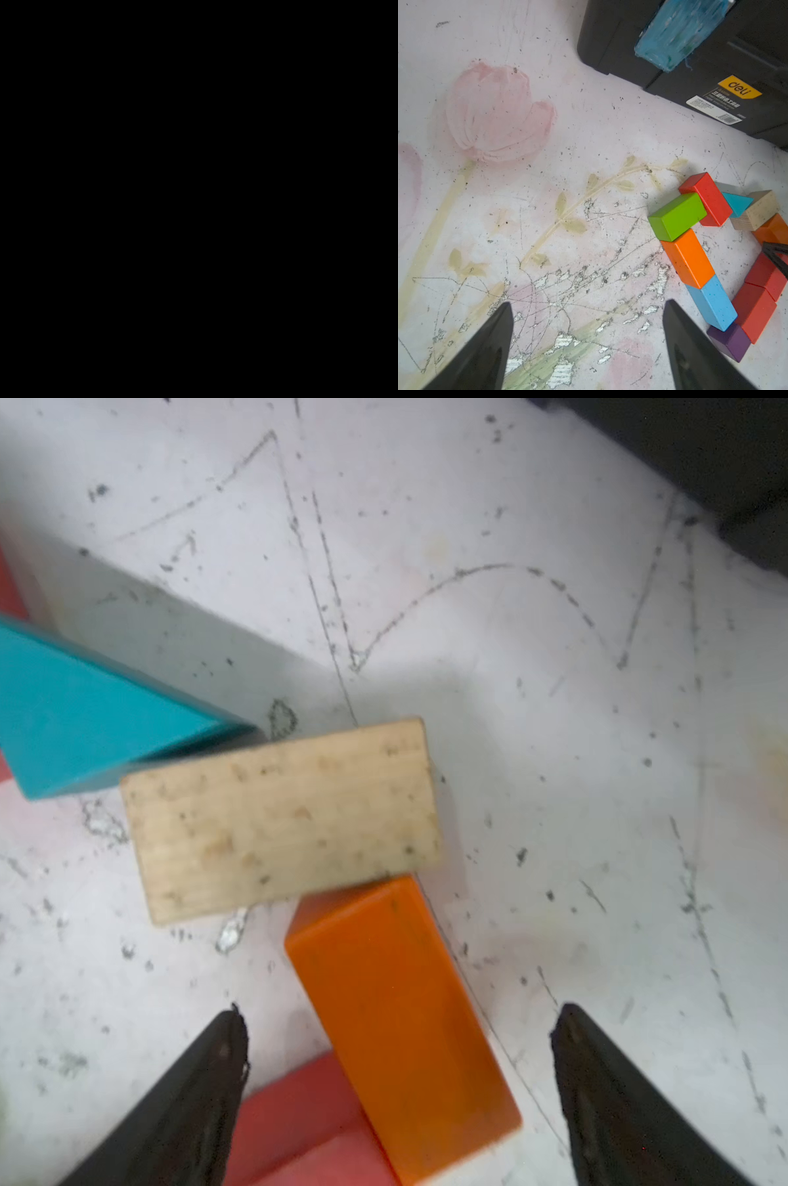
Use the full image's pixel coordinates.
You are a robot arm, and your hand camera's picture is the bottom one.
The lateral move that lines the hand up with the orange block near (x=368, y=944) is 6 millimetres to the left.
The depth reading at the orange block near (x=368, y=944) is 91 millimetres.
